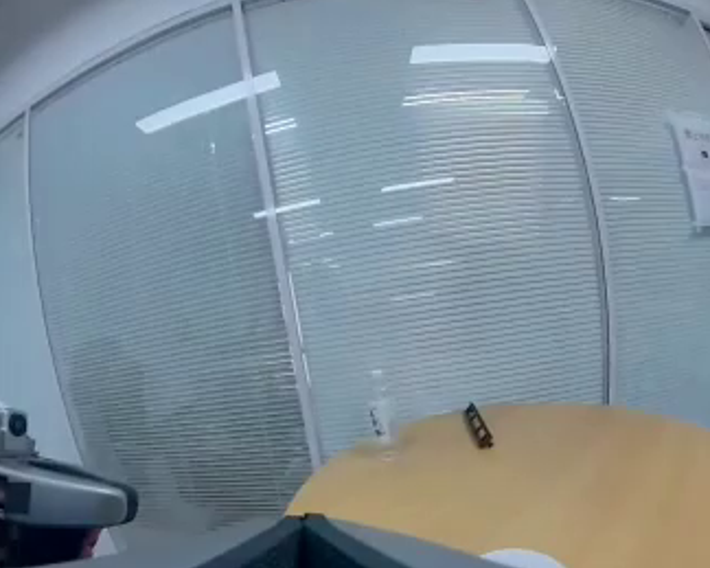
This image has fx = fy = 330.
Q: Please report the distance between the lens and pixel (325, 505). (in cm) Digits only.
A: 57.0
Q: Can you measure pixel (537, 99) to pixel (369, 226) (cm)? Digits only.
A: 76.2
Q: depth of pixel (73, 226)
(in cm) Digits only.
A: 110.1
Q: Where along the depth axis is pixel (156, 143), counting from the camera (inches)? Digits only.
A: 43.8
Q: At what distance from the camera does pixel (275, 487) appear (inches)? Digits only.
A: 41.2
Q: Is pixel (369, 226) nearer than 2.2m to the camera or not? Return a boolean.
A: true
